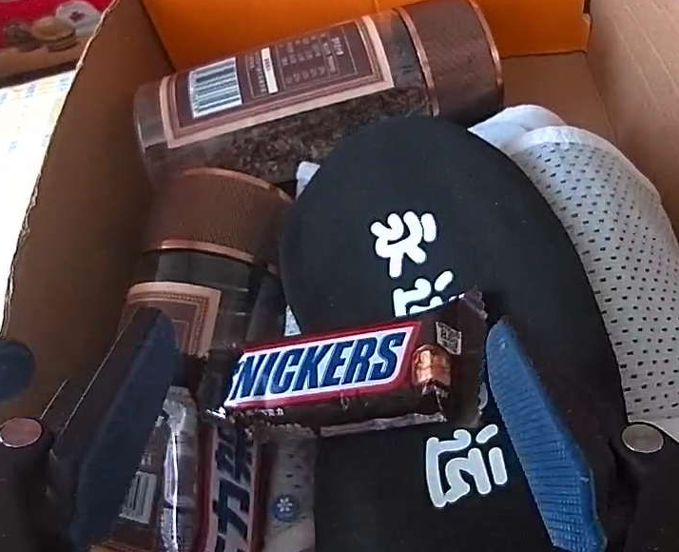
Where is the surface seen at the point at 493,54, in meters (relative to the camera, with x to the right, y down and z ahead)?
(0.065, -0.091, 0.227)

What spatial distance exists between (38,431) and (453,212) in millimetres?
135

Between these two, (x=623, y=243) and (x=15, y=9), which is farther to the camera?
(x=15, y=9)

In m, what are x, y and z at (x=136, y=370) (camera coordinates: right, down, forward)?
(-0.035, 0.017, 0.097)

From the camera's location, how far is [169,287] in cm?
19.8

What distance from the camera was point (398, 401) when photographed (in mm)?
148

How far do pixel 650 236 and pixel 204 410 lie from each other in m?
0.147

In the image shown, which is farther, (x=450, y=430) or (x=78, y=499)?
(x=450, y=430)

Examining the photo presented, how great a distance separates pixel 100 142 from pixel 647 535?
0.242 metres

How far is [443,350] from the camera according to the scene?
0.499 ft

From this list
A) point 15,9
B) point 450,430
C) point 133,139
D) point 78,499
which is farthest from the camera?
point 15,9

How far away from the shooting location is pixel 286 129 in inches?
9.22

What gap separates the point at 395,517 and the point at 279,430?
0.041 metres

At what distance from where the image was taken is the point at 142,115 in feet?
0.774

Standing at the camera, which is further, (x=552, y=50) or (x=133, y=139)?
(x=552, y=50)

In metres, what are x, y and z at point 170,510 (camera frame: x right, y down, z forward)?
(-0.047, 0.068, 0.153)

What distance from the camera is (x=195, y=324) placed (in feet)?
0.631

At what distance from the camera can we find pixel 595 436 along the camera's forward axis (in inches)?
3.18

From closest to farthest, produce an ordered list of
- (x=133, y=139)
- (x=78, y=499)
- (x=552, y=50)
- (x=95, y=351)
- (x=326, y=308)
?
(x=78, y=499) → (x=326, y=308) → (x=95, y=351) → (x=133, y=139) → (x=552, y=50)

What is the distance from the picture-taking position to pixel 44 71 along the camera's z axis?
0.646 metres

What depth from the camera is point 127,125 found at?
0.844ft

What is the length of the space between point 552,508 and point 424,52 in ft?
0.637

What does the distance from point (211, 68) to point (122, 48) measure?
0.053 m
